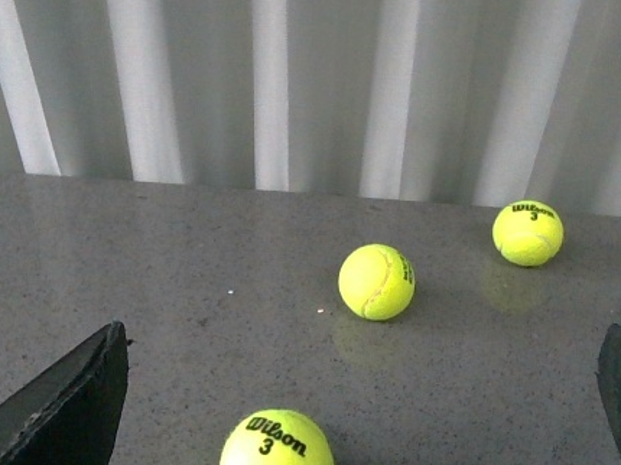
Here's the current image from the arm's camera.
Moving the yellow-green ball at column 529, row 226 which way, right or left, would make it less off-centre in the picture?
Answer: Left.
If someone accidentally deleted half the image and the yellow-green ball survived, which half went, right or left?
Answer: Left.
